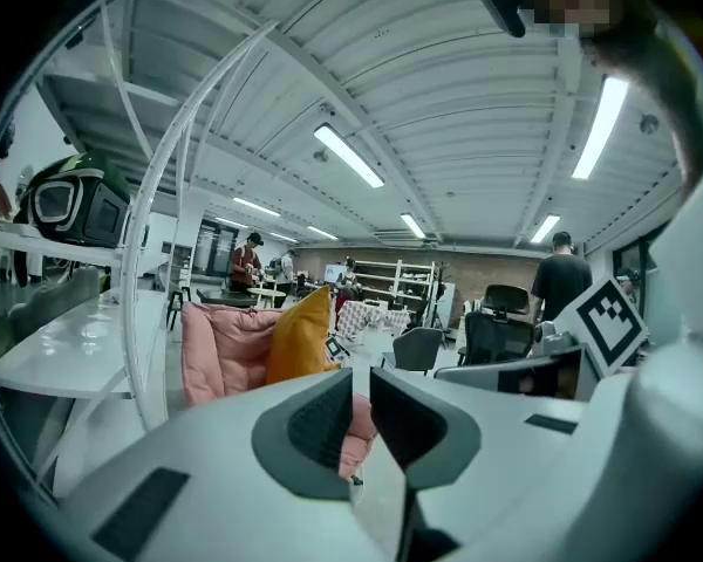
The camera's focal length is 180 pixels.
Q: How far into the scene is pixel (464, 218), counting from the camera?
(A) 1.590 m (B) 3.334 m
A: (B) 3.334 m
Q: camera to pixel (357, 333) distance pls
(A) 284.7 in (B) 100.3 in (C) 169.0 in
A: (B) 100.3 in
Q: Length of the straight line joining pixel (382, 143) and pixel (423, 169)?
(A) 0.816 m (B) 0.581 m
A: (A) 0.816 m
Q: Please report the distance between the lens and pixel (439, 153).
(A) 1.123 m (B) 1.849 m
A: (B) 1.849 m
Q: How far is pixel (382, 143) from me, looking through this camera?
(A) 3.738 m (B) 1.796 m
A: (B) 1.796 m
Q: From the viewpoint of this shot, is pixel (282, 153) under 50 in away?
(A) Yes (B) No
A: (B) No
